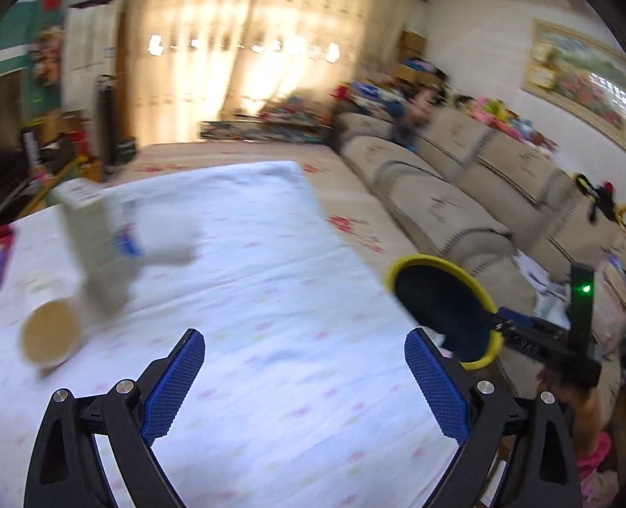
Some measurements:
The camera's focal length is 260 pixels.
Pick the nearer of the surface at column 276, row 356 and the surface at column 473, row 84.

The surface at column 276, row 356.

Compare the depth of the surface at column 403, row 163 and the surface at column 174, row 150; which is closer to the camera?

The surface at column 403, row 163.

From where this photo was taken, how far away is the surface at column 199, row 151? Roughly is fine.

193 cm.

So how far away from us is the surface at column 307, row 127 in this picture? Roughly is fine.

240 cm.

